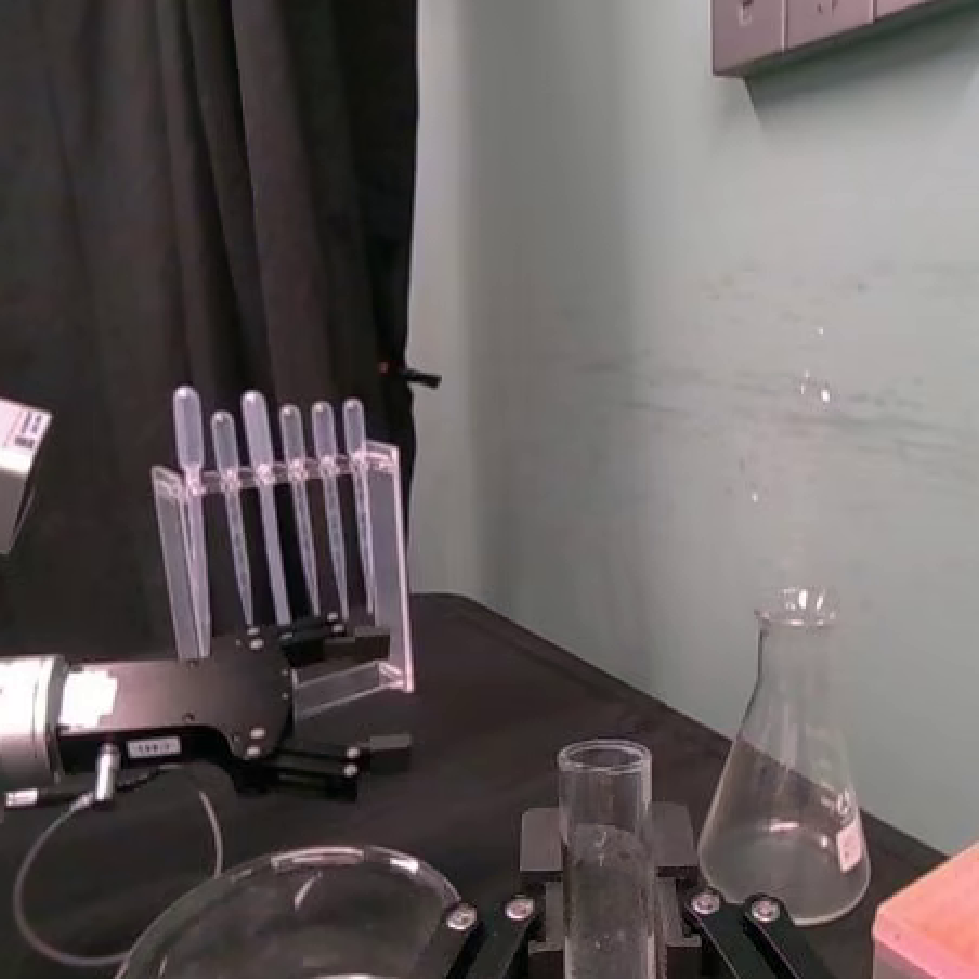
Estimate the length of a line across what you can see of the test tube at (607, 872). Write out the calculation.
Actual size ≈ 1.6 cm
Edge pixels: (563, 874), (654, 871)
Apparent size = √((654 − 563)² + (874 − 871)²) = 91 px
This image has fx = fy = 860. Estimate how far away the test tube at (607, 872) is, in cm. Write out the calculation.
Distance from the camera = focal length × actual size ÷ apparent size = 860 × 1.6 ÷ 91 = 15.1 cm
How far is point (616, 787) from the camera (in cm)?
15.4
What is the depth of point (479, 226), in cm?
126.4
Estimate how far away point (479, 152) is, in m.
1.227
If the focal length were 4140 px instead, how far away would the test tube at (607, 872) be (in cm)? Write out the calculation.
Distance from the camera = focal length × actual size ÷ apparent size = 4140 × 1.6 ÷ 91 = 72.8 cm
